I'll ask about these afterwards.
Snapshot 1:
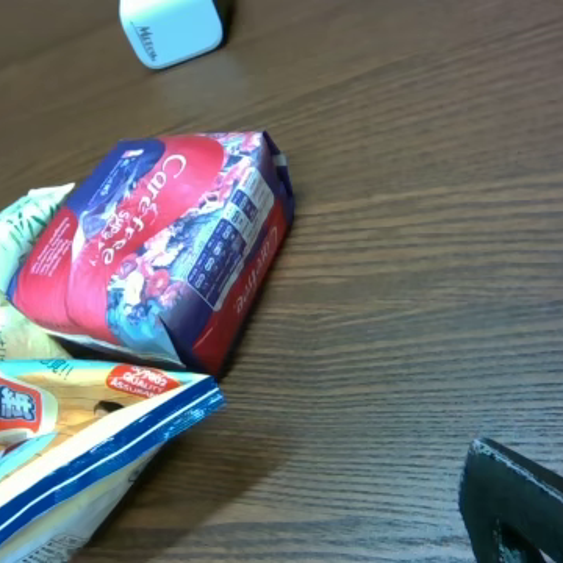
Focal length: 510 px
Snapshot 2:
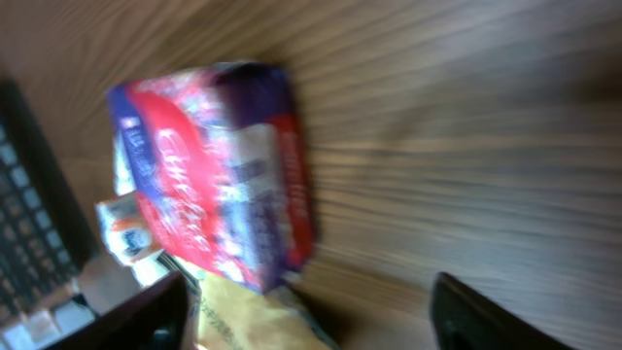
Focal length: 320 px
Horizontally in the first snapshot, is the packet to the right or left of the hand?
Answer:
left
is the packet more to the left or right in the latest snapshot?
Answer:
left
